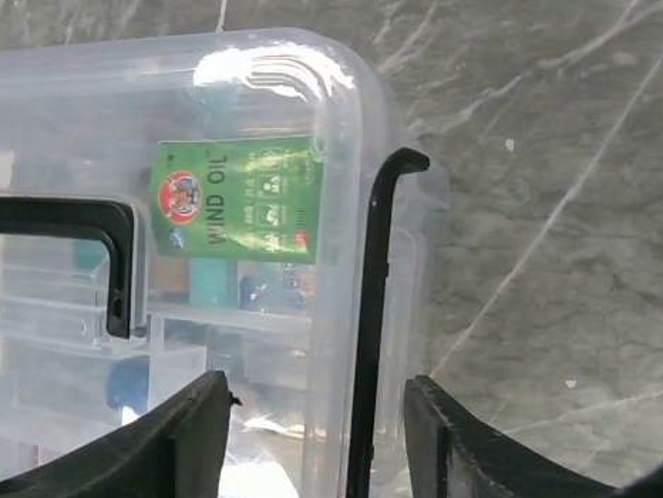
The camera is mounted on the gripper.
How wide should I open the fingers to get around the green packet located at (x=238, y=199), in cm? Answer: 3.2
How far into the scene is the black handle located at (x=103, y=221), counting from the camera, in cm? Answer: 16.4
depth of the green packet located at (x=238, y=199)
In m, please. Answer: 0.151
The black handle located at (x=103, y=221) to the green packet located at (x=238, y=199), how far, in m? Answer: 0.044
